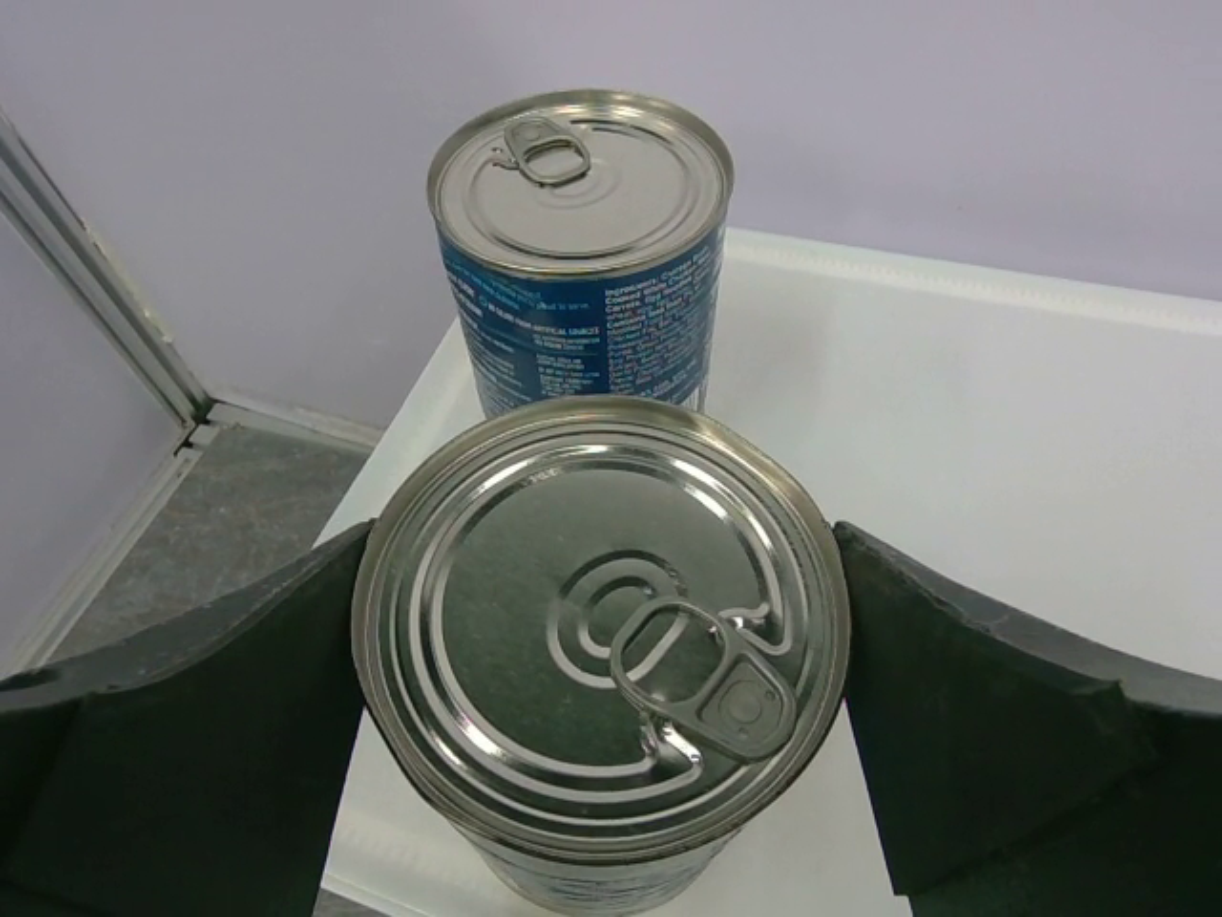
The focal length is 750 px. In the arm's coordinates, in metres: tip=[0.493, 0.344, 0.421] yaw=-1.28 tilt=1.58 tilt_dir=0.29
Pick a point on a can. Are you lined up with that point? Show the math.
Can: at (579, 201)
Where the gripper would land, going straight down: (601, 545)
Gap right in the picture: about -0.006 m
Gap up in the picture: about 0.108 m
Picture right, in the arm's axes = (cos(yaw), sin(yaw)) = (cos(-1.28), sin(-1.28)) = (0.287, -0.958)
Picture up, in the arm's axes = (-sin(yaw), cos(yaw)) = (0.958, 0.287)
Move = gap right * picture right + gap up * picture up = -0.006 * (0.287, -0.958) + 0.108 * (0.958, 0.287) = (0.102, 0.037) m
Goal = tip + move = (0.493, 0.344) + (0.102, 0.037) = (0.595, 0.381) m
Distance to move = sqrt(0.102^2 + 0.037^2) = 0.109 m
Lined up (within 0.02 m)? 0.109 >= 0.02, so no
